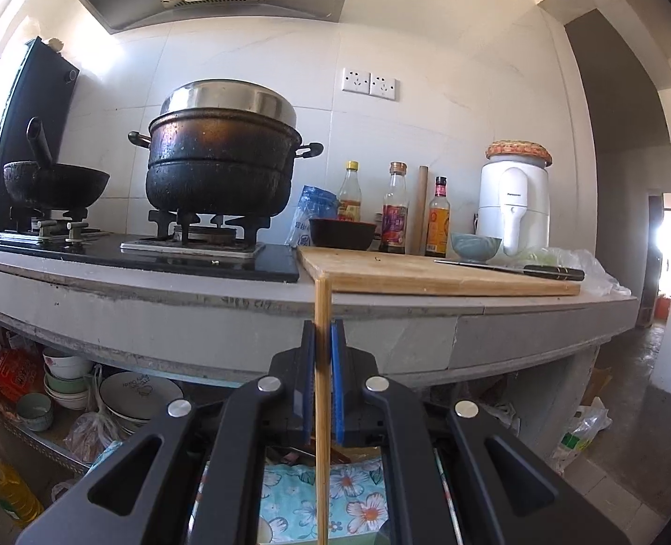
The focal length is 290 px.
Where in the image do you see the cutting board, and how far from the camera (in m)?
(416,275), 0.300 m

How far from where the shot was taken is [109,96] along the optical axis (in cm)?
60.8

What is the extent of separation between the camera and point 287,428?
0.217 feet

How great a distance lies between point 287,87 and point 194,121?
20.08 inches

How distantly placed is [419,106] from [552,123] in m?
0.76

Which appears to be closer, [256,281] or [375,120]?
[256,281]

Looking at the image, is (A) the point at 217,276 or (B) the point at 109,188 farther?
(B) the point at 109,188

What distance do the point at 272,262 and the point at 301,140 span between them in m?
0.26

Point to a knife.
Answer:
[510,270]

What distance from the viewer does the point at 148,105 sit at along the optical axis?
0.65m

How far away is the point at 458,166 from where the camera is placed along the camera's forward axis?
2.776 ft

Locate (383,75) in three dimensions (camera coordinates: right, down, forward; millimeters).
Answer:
(161, -631, 762)

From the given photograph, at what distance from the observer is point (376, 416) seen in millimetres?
70

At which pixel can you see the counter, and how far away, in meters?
(182,298), 0.215 meters

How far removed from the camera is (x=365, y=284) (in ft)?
0.89

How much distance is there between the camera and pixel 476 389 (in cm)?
58.3

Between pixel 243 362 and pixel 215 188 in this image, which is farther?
pixel 215 188

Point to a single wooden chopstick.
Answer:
[323, 382]

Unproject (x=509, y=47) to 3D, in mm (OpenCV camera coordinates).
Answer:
(814, -1003, 822)

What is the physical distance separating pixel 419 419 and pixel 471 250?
0.57 m

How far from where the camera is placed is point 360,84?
0.76 meters
